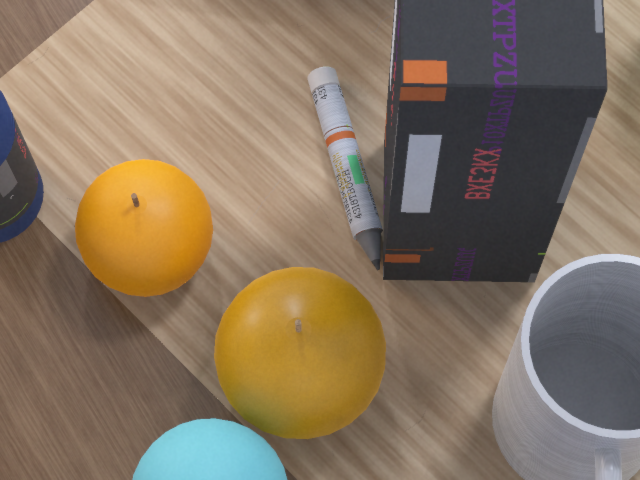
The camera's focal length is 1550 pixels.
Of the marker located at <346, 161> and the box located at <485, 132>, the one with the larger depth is the marker.
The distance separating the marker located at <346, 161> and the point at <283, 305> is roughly 10.5 cm.
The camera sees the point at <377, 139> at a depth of 73.9 cm.
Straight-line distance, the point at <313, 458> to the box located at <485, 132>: 19.6 cm.
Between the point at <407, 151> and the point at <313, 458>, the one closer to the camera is the point at <407, 151>.
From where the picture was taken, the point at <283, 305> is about 64.0 cm away.
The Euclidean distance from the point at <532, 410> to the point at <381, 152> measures 18.3 cm.
